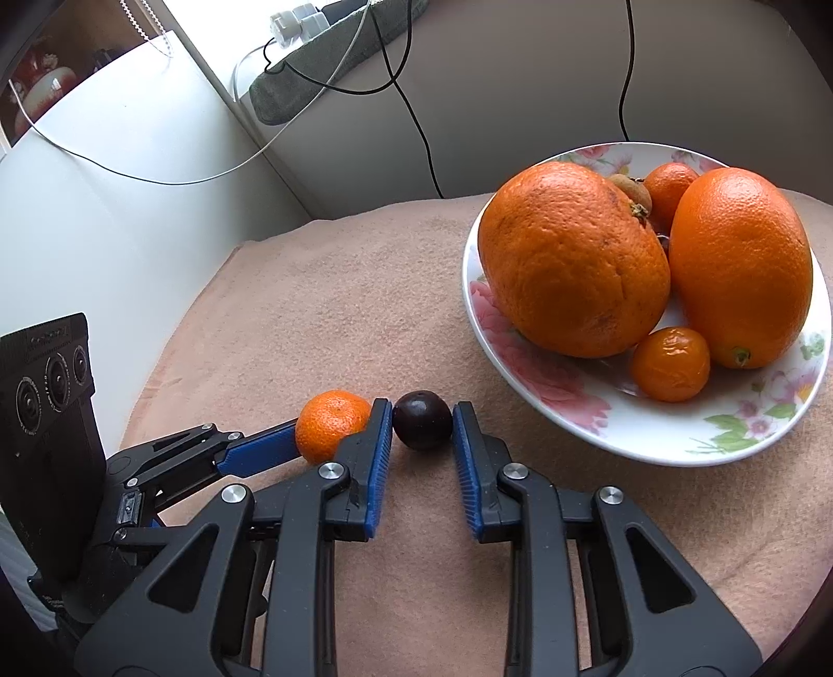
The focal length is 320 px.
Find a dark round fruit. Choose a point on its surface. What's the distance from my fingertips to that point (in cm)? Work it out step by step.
Where the fingertips would meet: at (421, 417), depth ~ 12.9 cm
Dark round fruit: at (420, 412), depth ~ 11.9 cm
Ahead = object depth - fingertip depth = 11.9 - 12.9 = -1.0 cm
Right of the fingertips ~ 0.0 cm
Down from the fingertips ~ -0.5 cm
Total distance = sqrt(ahead**2 + right**2 + down**2) = sqrt((-1.0)**2 + 0.0**2 + (-0.5)**2) = 1.1 cm
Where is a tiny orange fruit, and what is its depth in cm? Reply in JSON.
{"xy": [333, 414], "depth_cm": 12.1}
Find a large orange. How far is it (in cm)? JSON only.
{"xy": [573, 268], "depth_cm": 7.4}
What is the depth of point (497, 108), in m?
0.27
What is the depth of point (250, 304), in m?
0.28
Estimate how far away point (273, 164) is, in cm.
43.8
